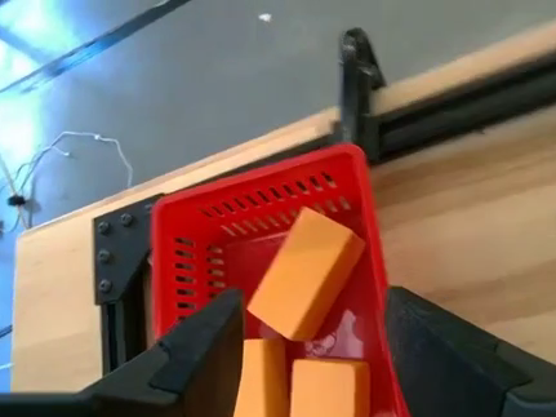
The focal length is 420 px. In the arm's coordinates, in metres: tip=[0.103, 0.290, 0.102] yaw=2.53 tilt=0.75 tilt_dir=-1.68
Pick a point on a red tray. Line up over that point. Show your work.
Red tray: at (177, 233)
Spot straight below the gripper: (396, 335)
Gap right in the image ≈ -0.107 m
Gap up in the image ≈ 0.055 m
Image right, in the arm's axes = (cos(yaw), sin(yaw)) = (cos(2.53), sin(2.53)) = (-0.819, 0.574)
Image up, in the arm's axes = (-sin(yaw), cos(yaw)) = (-0.574, -0.819)
Move = gap right · image right + gap up · image up = -0.107 · (-0.819, 0.574) + 0.055 · (-0.574, -0.819) = (0.056, -0.106) m
Goal = tip + move = (0.103, 0.290) + (0.056, -0.106) = (0.159, 0.184) m
Length of the move = √(0.056² + (-0.106)²) = 0.120 m
Lined up to begin with (within 0.02 m)? 0.120 ≥ 0.02, so no
